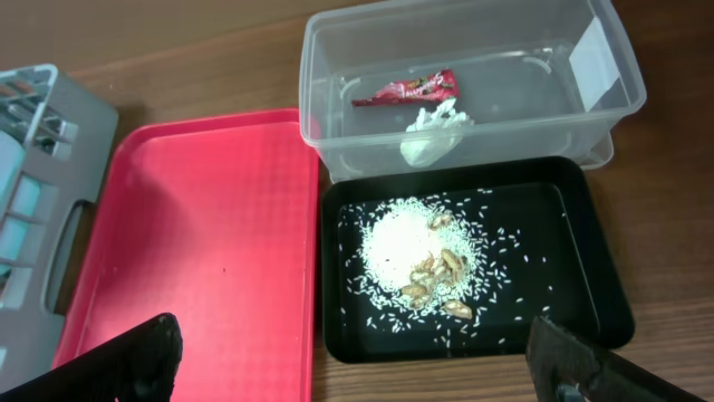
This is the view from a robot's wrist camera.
### Of the spot at pixel <411, 286> and the spot at pixel <70, 145>, which sits deeper in the scene?
the spot at pixel <70, 145>

### Let me know the depth of the spot at pixel <345, 59>. No need to be exact.
19 inches

### Taking the spot at pixel <672, 222> as the reference, how far behind it is the spot at pixel <365, 78> in depth? No need to be exact.
5 inches

### For this image, determine the depth of the spot at pixel <169, 225>. No need to be exact.
18 inches

### What is the true 3D distance from the spot at pixel <365, 78> to the spot at pixel <672, 222>? No need to be exact.
15 inches

### From this vantage point, how far off is the spot at pixel <55, 223>? No need to be exact.
17 inches

